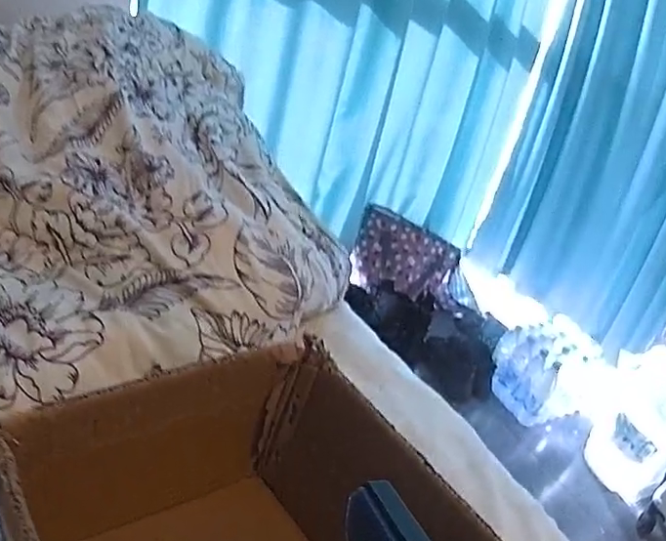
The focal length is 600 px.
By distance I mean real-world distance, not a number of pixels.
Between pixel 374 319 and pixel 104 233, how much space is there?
1.347 metres

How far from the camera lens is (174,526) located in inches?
16.08

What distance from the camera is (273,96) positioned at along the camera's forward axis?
4.976ft

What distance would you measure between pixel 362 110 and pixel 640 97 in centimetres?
104.6

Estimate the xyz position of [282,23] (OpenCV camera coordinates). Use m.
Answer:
(-0.095, -0.614, 1.417)

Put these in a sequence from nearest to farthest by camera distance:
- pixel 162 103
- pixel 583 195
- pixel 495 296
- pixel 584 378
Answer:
pixel 162 103 < pixel 584 378 < pixel 583 195 < pixel 495 296

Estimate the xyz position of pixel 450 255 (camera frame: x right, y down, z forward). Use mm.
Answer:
(419, -57, 2100)

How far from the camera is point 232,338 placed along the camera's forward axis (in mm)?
522

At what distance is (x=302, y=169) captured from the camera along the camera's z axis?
1.699m

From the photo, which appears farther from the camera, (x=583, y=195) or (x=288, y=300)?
(x=583, y=195)

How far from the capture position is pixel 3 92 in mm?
557

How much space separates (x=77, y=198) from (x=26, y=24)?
37.0 cm

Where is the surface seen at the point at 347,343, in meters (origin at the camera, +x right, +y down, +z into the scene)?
(0.017, 0.083, 0.694)

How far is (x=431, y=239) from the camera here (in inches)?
81.72

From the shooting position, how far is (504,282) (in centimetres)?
239.3

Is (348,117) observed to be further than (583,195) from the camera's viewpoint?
No

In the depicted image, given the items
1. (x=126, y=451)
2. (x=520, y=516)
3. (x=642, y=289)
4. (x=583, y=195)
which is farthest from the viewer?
(x=583, y=195)

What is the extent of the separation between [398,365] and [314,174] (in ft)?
3.581

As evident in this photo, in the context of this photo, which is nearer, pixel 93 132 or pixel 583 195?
pixel 93 132

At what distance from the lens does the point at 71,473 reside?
32.3 centimetres

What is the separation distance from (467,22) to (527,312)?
1.065 meters

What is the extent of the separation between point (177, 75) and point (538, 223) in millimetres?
1808

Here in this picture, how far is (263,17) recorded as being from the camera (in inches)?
54.31
